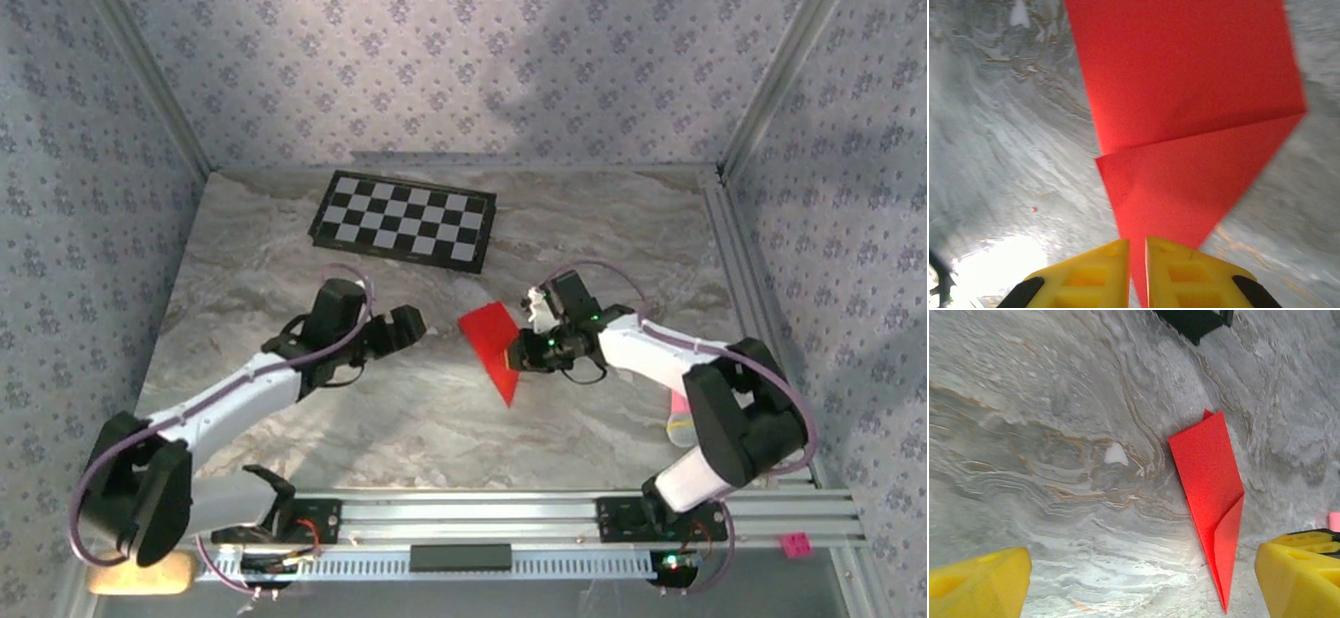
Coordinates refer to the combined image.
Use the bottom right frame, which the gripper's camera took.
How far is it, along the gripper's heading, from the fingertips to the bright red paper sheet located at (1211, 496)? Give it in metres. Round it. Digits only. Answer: 0.16
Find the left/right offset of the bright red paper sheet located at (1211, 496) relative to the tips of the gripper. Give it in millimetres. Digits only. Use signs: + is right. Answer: 74
